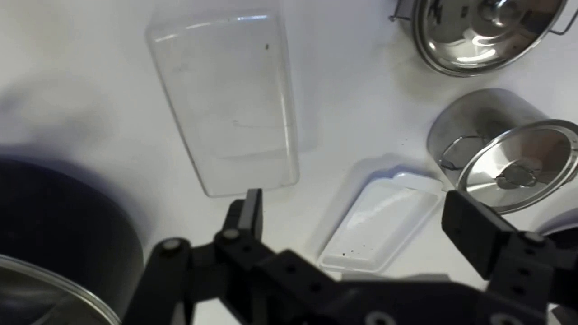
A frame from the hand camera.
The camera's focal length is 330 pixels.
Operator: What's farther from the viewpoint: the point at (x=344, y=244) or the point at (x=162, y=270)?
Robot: The point at (x=344, y=244), it's more distant.
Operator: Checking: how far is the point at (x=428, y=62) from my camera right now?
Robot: I'd estimate 24.6 cm.
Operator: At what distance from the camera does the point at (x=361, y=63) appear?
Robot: It's 27.5 cm away.
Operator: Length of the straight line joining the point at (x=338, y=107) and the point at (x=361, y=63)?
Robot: Best guess: 4.2 cm.
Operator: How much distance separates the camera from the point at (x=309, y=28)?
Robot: I'd estimate 25.4 cm.
